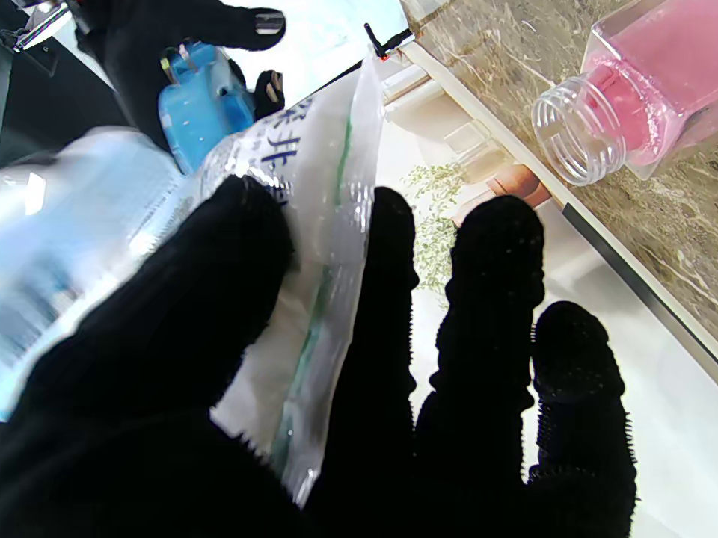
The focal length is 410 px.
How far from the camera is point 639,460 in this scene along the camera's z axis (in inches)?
19.47

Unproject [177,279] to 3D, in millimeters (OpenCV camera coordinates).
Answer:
(-29, 2, 63)

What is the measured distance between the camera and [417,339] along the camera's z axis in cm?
69.1

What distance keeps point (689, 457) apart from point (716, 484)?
0.033 meters

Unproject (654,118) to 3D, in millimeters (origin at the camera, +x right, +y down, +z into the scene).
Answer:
(118, -60, 169)

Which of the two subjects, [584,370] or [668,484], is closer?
[584,370]

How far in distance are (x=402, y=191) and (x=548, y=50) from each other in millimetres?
446

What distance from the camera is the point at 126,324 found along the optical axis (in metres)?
0.058

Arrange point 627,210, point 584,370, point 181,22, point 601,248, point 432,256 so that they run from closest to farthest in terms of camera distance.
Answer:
1. point 584,370
2. point 181,22
3. point 627,210
4. point 601,248
5. point 432,256

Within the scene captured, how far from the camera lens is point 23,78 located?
9.550 ft

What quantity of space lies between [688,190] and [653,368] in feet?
0.928

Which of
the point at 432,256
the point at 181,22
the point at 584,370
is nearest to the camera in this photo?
the point at 584,370

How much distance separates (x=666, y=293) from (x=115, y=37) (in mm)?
585

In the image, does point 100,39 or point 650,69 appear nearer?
point 650,69

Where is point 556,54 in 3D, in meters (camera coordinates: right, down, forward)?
(0.196, -0.214, 0.420)

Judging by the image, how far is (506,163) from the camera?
0.767m

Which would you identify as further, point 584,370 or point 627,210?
point 627,210

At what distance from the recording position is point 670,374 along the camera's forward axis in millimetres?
522

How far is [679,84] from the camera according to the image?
15.9cm

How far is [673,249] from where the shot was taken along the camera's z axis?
0.423 meters

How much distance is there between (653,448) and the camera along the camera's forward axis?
49.4 cm

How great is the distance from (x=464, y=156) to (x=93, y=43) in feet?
2.294

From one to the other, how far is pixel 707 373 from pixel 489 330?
571 mm
